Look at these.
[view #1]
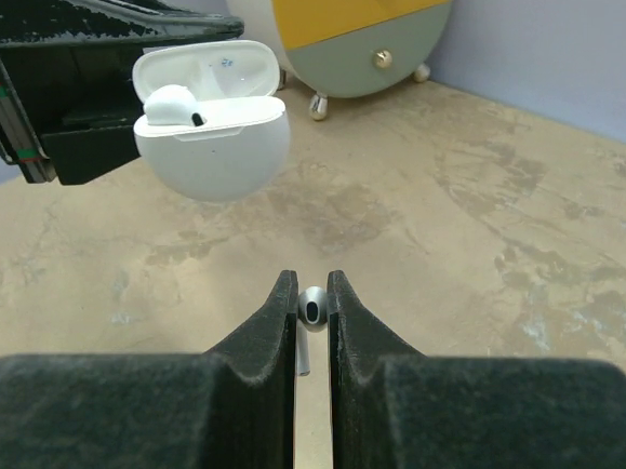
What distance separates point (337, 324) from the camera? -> The camera is 9.7 cm from point (337, 324).
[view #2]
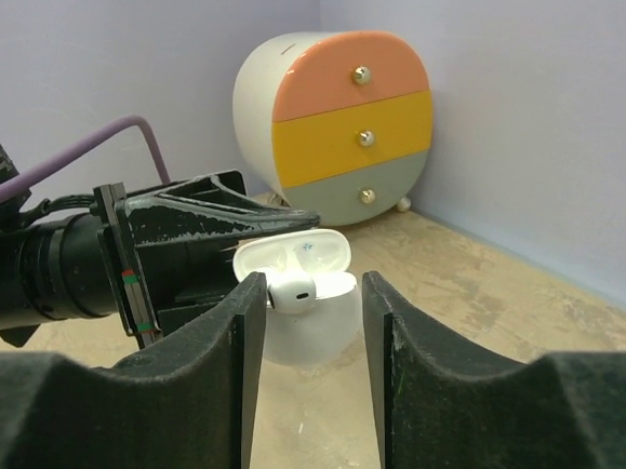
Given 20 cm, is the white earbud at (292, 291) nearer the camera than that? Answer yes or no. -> yes
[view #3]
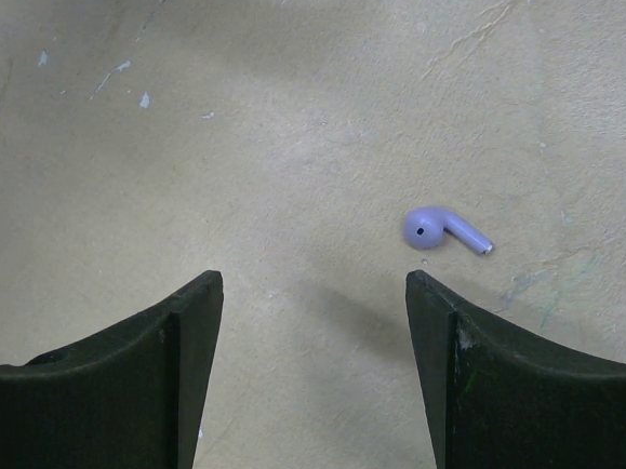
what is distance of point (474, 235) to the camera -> Around 16.1 cm.
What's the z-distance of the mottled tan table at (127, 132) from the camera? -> Around 21.2 cm.
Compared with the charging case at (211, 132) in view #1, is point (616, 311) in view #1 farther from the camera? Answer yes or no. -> yes
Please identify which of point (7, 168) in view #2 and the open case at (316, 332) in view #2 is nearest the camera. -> The open case at (316, 332) in view #2 is nearer the lens.
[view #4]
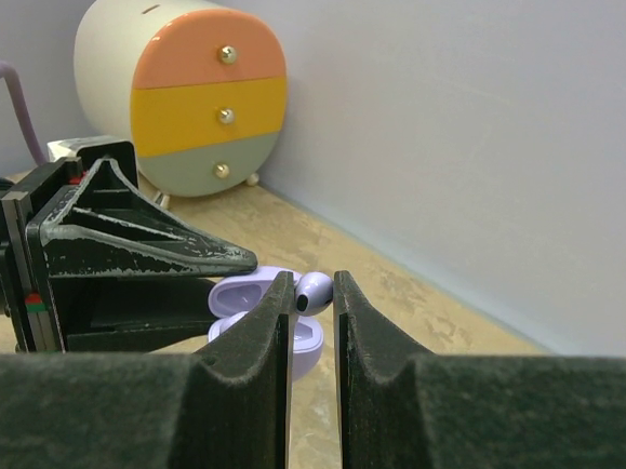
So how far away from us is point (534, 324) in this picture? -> That's 51.6 cm.
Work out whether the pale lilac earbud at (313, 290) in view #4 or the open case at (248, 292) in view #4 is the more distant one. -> Farther: the open case
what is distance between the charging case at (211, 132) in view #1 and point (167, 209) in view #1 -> roughly 32.1 cm
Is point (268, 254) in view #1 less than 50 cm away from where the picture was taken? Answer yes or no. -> yes
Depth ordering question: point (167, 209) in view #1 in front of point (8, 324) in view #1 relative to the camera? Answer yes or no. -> no
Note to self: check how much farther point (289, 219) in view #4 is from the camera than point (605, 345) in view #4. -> It's 14.3 cm deeper.
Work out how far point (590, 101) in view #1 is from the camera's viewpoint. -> Looks like 43.5 cm.
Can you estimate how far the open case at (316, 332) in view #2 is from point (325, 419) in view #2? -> About 22.5 cm, straight-line.
